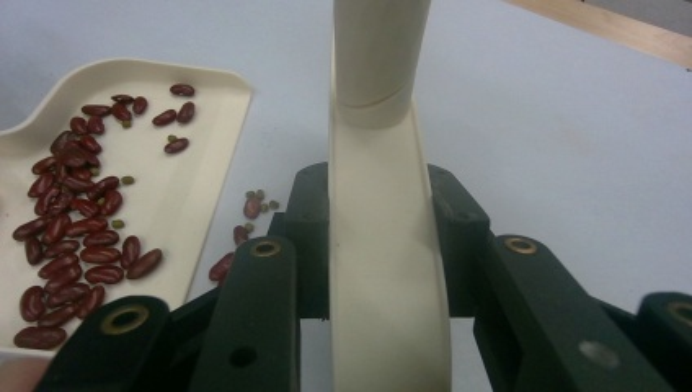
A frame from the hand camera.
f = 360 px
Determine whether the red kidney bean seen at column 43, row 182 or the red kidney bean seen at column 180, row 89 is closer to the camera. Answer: The red kidney bean seen at column 43, row 182.
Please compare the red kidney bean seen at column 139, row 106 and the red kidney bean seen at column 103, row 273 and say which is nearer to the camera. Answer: The red kidney bean seen at column 103, row 273.
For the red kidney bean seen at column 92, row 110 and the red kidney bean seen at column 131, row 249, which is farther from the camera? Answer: The red kidney bean seen at column 92, row 110.
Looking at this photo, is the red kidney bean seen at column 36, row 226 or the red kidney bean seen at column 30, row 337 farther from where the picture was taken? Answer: The red kidney bean seen at column 36, row 226.
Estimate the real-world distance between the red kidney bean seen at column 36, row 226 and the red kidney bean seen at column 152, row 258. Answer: ~5.9 centimeters.
